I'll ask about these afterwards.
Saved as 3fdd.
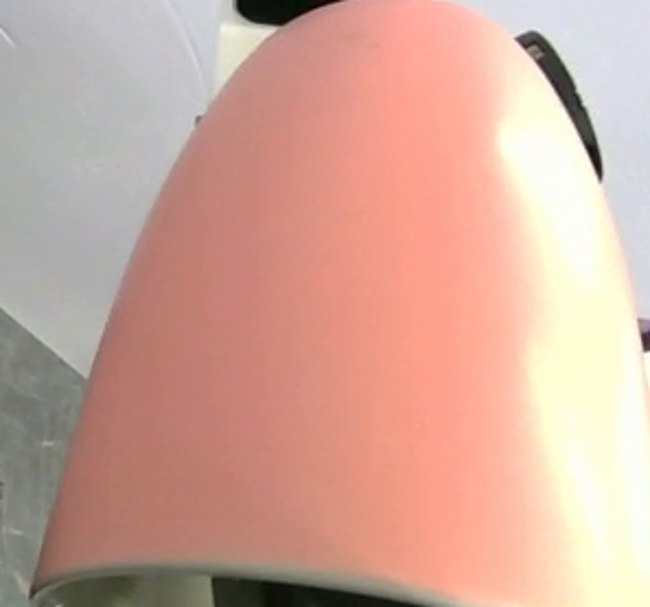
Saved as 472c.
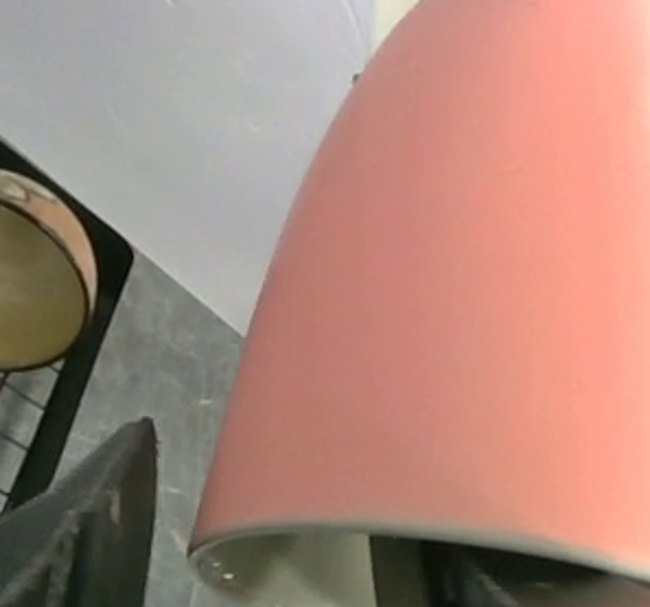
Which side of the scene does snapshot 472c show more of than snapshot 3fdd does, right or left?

Left.

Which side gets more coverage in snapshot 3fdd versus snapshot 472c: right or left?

Right.

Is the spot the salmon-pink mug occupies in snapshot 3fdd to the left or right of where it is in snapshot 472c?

Left.

